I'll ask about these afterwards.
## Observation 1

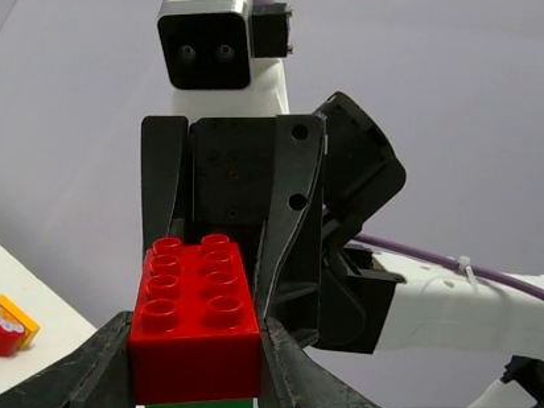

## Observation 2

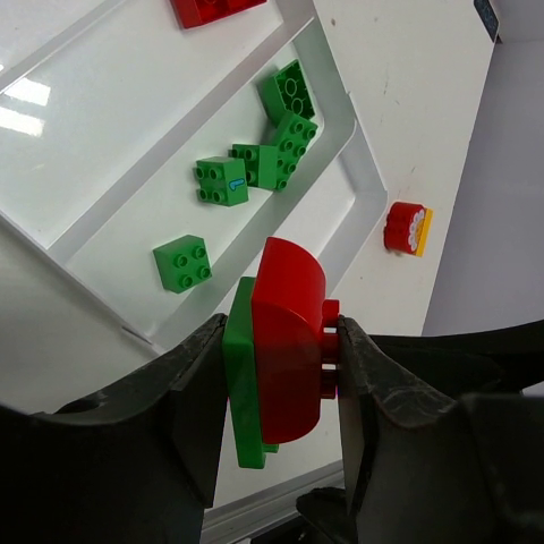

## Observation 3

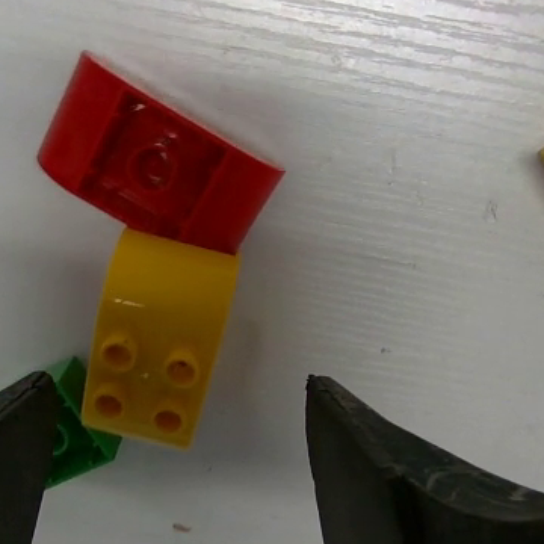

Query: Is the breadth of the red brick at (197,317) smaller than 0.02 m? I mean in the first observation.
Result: no
